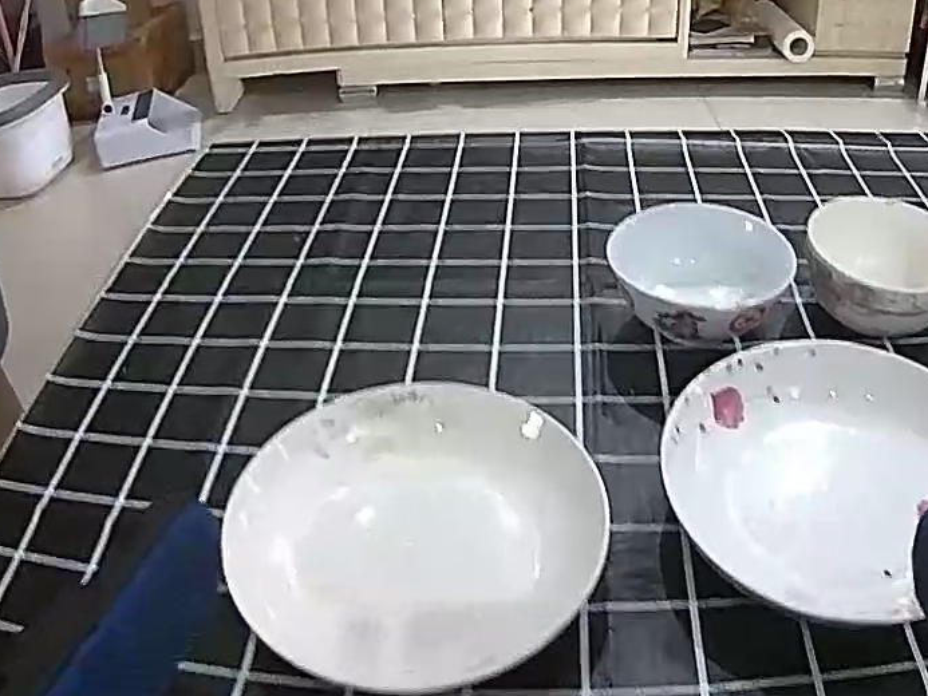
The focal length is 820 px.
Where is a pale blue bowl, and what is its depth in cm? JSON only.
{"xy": [699, 272], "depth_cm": 50.8}
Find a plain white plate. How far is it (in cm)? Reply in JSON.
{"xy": [415, 533], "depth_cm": 36.0}
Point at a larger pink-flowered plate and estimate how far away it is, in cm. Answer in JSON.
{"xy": [838, 481], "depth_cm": 38.8}
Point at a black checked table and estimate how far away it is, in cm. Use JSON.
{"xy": [415, 229], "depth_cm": 59.3}
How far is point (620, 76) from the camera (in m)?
1.827
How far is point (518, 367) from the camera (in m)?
0.471
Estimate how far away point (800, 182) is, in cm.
65.3
